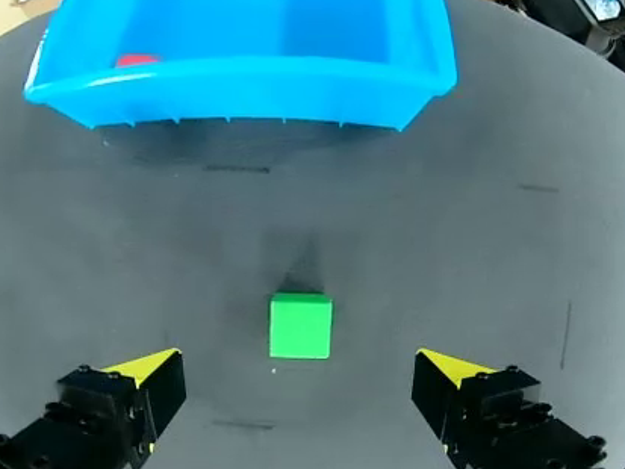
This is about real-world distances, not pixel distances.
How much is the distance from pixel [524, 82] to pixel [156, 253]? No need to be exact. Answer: About 29 centimetres.
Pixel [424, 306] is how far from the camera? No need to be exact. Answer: About 18 centimetres.
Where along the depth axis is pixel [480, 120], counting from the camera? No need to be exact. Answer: About 19 centimetres.
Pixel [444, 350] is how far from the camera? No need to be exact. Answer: About 18 centimetres.
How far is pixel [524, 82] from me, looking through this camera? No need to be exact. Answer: About 19 centimetres.
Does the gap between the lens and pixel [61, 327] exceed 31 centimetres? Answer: No.
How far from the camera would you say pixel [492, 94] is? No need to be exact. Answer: About 19 centimetres.
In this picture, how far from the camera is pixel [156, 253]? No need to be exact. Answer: About 18 centimetres.
